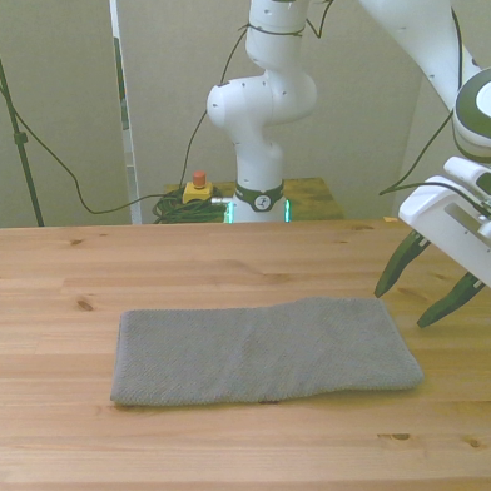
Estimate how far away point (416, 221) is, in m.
0.611
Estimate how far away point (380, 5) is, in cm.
67.7
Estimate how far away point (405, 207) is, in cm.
62.2
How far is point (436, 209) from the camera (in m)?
0.605
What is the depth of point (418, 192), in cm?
61.8
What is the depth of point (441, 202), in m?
0.601
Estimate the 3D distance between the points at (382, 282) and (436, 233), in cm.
9.3
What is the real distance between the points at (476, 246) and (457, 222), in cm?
4.5
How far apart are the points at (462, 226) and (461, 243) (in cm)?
2.4
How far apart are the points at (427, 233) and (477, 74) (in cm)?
20.5
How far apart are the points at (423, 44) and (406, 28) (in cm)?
4.4
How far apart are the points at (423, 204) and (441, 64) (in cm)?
26.7
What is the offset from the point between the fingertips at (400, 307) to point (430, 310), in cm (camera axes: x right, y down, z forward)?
4.5, 0.4, 0.6
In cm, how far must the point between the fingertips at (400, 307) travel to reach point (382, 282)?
5.1
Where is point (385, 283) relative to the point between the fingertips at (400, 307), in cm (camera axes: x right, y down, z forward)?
-3.1, -3.4, -2.5
